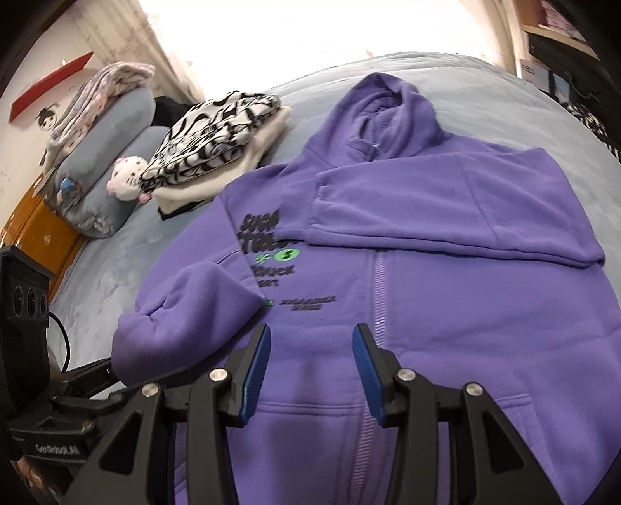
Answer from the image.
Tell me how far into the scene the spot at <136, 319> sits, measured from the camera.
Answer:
16.0 cm.
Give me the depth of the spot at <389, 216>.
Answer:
22.7 cm.
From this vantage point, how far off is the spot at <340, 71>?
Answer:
72.8 cm.
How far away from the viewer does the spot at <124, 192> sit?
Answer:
57.2 cm.
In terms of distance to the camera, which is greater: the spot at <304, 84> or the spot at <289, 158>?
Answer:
The spot at <304, 84>.
